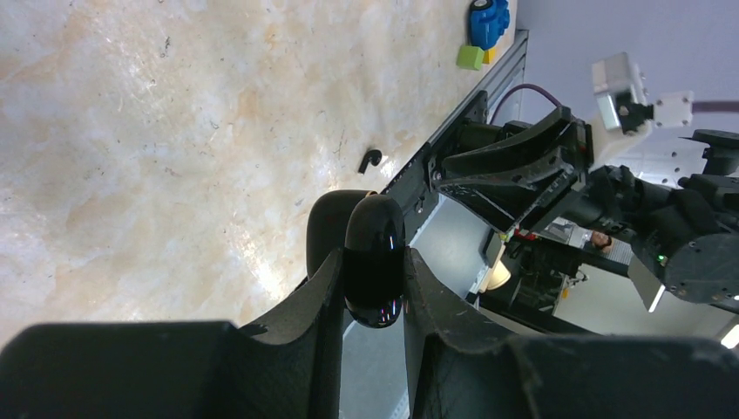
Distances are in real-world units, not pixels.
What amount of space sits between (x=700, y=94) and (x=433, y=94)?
49.4 cm

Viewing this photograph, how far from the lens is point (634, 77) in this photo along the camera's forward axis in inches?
9.96

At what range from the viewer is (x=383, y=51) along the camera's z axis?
0.36 metres

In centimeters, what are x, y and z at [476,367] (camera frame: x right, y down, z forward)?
(1.2, 1.9, 4.5)

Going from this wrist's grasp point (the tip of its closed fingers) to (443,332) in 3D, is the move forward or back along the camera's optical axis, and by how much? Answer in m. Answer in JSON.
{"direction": "back", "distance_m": 0.077}

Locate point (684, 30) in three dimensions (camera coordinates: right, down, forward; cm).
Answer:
(47.9, -27.6, 57.7)

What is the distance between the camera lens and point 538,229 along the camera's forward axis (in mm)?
339

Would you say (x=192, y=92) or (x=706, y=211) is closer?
(x=192, y=92)

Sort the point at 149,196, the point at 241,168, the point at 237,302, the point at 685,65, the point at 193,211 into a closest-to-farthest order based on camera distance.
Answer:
the point at 149,196
the point at 193,211
the point at 241,168
the point at 237,302
the point at 685,65

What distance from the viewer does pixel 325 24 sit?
0.950 feet

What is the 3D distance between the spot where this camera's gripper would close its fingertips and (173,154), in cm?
14.9

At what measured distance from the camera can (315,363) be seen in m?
0.07

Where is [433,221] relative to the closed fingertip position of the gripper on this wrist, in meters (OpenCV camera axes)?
(0.090, -0.001, 0.439)

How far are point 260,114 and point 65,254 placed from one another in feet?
0.46

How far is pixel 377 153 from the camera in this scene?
0.40m

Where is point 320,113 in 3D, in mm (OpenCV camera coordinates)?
(-46, -81, 315)

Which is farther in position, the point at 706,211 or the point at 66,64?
the point at 706,211

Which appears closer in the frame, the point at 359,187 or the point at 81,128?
the point at 81,128

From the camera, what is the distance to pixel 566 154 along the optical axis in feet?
0.96

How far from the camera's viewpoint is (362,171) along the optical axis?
38.9 cm

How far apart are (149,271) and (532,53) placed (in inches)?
29.81

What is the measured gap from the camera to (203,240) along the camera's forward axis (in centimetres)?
25.7

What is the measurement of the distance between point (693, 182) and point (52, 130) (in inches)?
17.82

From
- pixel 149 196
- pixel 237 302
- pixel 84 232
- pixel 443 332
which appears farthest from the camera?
pixel 237 302

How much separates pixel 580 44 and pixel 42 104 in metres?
0.77

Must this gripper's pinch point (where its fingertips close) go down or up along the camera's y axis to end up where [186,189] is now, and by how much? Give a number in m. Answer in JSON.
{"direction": "up", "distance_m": 0.032}

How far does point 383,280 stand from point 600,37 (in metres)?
0.72
